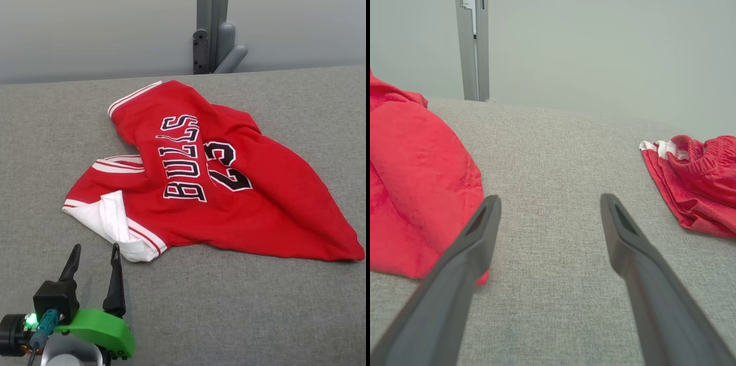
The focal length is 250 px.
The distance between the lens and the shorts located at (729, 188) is 254 millimeters.
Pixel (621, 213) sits 95 millimeters from the camera.
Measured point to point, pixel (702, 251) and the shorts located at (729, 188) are 77 millimeters apart.
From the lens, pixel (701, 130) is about 824 millimeters away.
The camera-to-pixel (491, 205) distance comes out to 100 millimeters.
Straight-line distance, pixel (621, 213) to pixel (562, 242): 118 millimeters.
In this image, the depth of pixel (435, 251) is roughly 162 millimeters.
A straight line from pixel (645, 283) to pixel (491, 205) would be 61 millimeters long.
